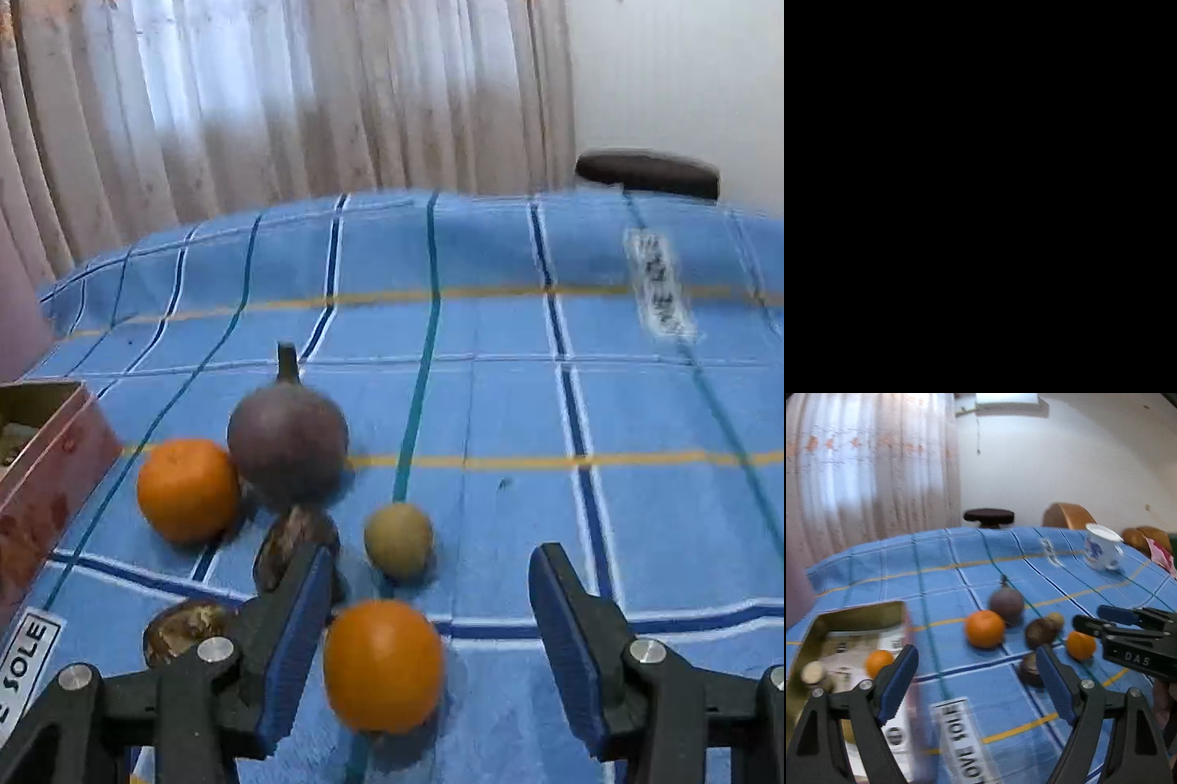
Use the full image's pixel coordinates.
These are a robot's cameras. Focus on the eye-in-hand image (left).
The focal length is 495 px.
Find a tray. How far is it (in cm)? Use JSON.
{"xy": [44, 469], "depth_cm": 19.2}
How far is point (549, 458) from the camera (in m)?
0.207
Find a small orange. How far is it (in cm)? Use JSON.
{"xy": [383, 665], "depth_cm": 11.6}
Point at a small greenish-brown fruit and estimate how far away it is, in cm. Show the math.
Pixel: (398, 538)
Edges: (400, 502), (400, 587)
Span in the image = 587 - 502 = 85 px
True span: about 3.0 cm
Distance from the camera = focal length * true span / span in the image = 495 * 3.0 / 85 = 17.5 cm
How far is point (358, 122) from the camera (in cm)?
120.4
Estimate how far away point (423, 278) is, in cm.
33.9
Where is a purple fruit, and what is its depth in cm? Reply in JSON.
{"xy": [287, 440], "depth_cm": 18.4}
